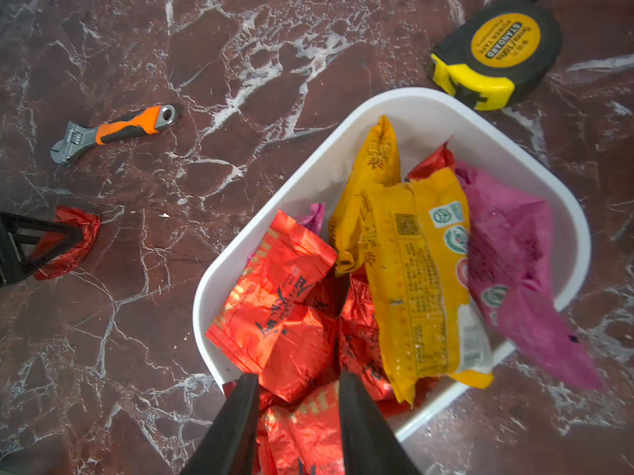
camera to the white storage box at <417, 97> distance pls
18.4 cm
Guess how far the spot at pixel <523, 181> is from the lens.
17.0 cm
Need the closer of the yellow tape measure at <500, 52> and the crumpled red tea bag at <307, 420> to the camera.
the crumpled red tea bag
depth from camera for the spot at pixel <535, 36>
19.8 cm
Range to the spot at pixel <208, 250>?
28.1 cm
